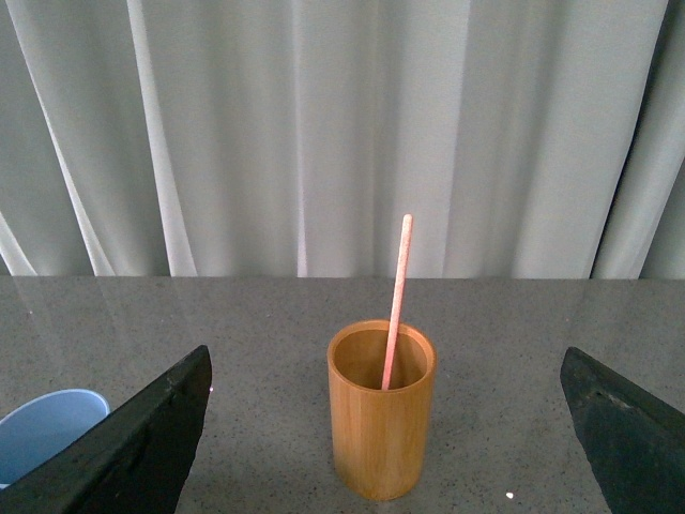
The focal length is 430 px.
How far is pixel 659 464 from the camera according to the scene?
7.3 cm

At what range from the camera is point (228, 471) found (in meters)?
0.384

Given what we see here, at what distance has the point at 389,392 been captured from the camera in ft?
0.961

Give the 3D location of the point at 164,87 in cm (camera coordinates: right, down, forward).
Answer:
(-21.5, -21.1, 50.9)

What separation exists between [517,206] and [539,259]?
93 mm

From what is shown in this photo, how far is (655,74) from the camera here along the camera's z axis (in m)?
0.538

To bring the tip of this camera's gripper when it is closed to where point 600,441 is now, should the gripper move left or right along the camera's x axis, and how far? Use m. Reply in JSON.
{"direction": "right", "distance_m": 0.045}

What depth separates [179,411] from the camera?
0.083 metres

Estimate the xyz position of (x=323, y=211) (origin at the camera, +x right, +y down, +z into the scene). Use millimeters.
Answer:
(-28, -73, 609)

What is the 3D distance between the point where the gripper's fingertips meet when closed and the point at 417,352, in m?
0.256

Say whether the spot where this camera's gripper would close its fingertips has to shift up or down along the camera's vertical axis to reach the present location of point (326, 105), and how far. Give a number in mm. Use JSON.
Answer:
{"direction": "up", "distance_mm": 218}

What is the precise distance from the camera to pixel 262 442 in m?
0.409

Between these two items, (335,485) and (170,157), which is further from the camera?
(170,157)

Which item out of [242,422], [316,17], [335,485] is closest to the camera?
[335,485]

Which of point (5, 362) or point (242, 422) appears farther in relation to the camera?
point (5, 362)

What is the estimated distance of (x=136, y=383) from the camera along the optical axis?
0.479 meters

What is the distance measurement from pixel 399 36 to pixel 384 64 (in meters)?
0.037

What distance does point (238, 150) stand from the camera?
595 mm

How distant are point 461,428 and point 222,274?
1.408 feet

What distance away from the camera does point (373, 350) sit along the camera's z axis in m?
0.369

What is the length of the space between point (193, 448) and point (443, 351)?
0.460 m

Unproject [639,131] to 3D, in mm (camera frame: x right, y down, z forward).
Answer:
(401, -178, 571)

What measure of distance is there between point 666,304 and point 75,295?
85.9cm

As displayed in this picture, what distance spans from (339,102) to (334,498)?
1.430ft

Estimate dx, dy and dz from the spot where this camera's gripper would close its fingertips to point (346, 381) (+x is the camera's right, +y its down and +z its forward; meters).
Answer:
(-0.006, 0.062, 0.201)

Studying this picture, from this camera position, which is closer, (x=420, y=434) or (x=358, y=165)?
(x=420, y=434)

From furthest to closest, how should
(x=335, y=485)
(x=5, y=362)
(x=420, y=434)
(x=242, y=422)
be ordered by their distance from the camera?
(x=5, y=362) → (x=242, y=422) → (x=335, y=485) → (x=420, y=434)
